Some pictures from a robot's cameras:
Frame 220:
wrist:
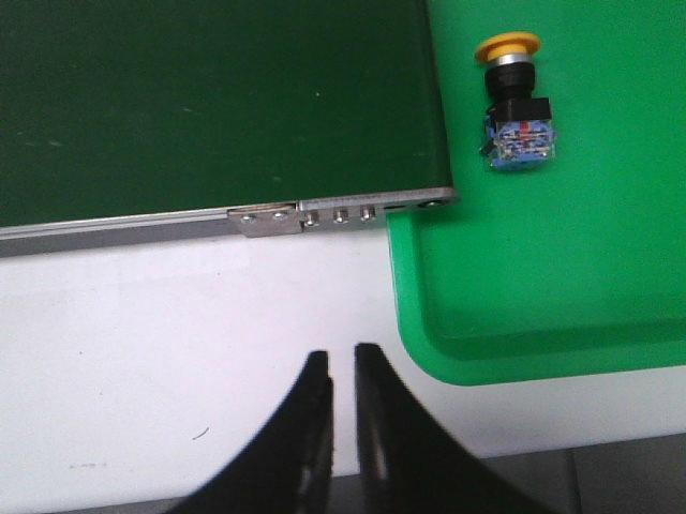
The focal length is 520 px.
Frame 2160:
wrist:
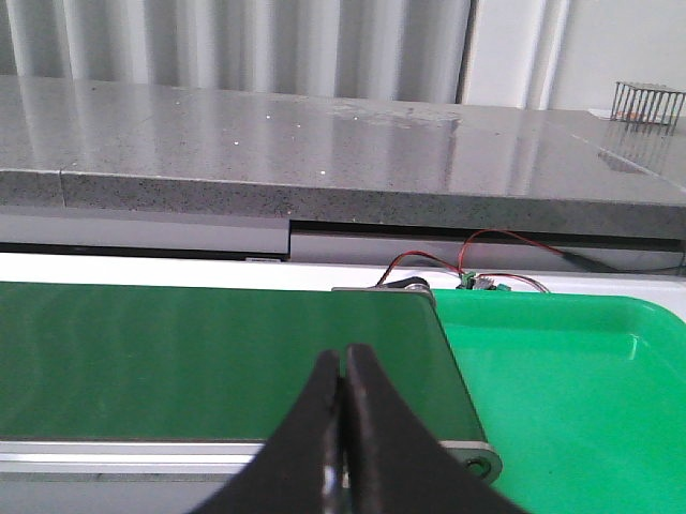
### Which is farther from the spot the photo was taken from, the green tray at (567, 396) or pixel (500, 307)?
pixel (500, 307)

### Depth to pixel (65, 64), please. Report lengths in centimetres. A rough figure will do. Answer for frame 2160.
97

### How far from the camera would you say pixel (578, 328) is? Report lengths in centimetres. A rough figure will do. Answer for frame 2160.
44

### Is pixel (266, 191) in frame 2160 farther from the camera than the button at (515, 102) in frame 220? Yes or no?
Yes.

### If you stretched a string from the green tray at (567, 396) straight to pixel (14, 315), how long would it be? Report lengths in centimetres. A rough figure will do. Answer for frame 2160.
37

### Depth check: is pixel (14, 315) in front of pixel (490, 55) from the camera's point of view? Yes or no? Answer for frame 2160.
Yes.

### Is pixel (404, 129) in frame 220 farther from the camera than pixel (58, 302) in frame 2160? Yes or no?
No.

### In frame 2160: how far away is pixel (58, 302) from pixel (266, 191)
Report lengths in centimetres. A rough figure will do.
21

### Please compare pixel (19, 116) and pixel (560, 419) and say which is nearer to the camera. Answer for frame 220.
pixel (19, 116)

